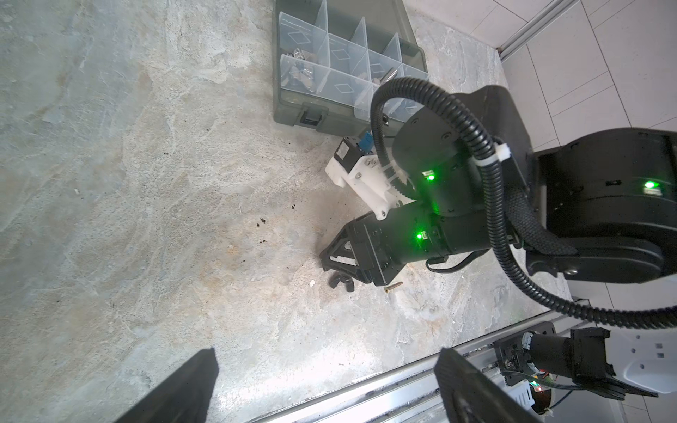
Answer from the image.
1. Depth of the spot at <563, 354> from the viewer (cm)?
Around 41.0 centimetres.
2. How far is the spot at <246, 373> from where the picture was taken (cm)?
I'd say 26.9 centimetres.
3. 40 centimetres — is the spot at <190, 300> closer than that to the camera? Answer yes or no.
Yes.
